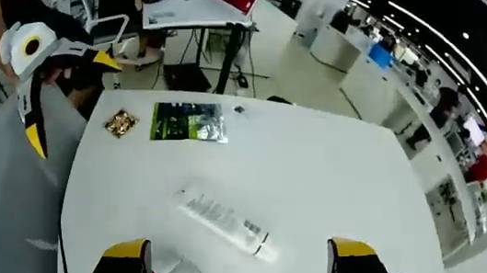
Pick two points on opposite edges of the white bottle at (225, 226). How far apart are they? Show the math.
True size ~ 4.2 cm
Opposite edges: (220, 235), (235, 212)
Size in the image = sqrt((235 - 220)**2 + (235 - 212)**2) = 27 px
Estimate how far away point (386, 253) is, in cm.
34.5
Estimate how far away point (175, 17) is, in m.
0.354
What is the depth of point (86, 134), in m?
0.314
